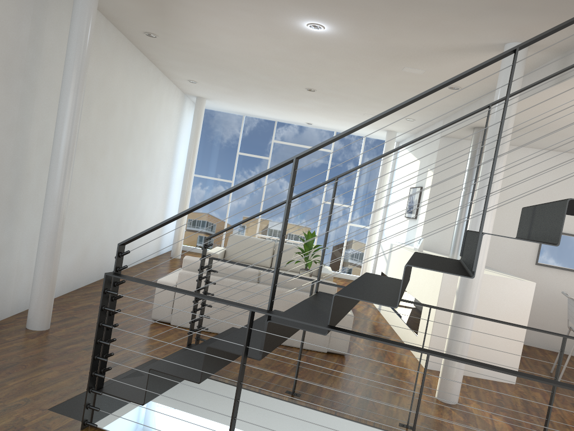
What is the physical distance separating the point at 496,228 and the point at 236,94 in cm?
365

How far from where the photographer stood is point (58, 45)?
11.6 ft

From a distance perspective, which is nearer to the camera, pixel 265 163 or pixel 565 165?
pixel 565 165

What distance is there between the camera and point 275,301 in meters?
3.96

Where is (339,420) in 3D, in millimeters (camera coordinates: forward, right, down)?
(2857, 305, 1103)

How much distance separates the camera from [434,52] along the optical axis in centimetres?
365

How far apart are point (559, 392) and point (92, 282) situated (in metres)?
4.33

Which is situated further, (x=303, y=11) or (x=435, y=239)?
(x=435, y=239)

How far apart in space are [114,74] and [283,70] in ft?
5.29

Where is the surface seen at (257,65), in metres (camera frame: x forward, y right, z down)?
(4.93, -0.30, -1.61)

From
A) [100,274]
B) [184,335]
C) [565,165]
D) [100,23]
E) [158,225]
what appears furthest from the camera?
[565,165]

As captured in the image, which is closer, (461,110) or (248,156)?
(461,110)

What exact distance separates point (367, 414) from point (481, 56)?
101 inches

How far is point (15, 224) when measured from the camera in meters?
3.38

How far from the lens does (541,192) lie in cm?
558

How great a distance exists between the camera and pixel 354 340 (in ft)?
14.8

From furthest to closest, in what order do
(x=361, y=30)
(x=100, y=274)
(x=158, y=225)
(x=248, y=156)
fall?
(x=248, y=156) → (x=100, y=274) → (x=361, y=30) → (x=158, y=225)

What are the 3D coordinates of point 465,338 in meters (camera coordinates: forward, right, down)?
(3.30, 1.19, 0.73)

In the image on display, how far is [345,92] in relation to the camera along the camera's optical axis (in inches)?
212

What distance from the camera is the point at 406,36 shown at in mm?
3424

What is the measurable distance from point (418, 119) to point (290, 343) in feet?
11.5

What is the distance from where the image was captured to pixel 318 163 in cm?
837

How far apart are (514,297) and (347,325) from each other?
136 cm
